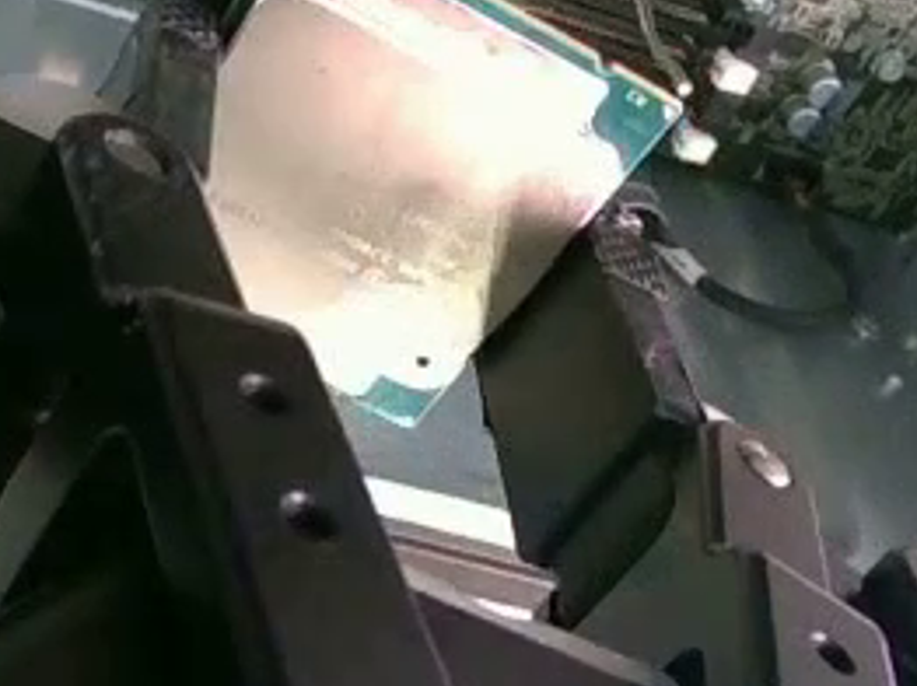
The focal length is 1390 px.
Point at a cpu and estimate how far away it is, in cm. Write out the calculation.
Position in the image: (404, 169)
Edges: (213, 75), (543, 267)
Apparent size = √((543 - 213)² + (267 - 75)²) = 382 px
True size ≈ 4.2 cm
Depth = focal length · true size / apparent size = 1390 · 4.2 / 382 = 15.3 cm
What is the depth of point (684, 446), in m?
0.125
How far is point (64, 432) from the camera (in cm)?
9.6
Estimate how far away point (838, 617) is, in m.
0.099
